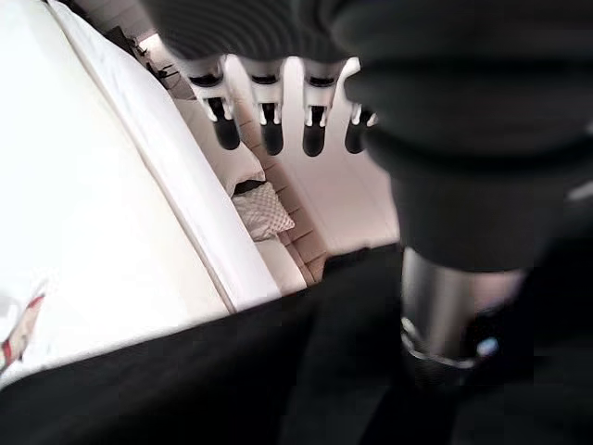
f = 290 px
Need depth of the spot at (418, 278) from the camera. 69 mm.
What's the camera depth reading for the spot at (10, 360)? 341 mm.
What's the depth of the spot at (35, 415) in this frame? 121 mm.
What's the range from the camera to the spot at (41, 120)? 574 mm.
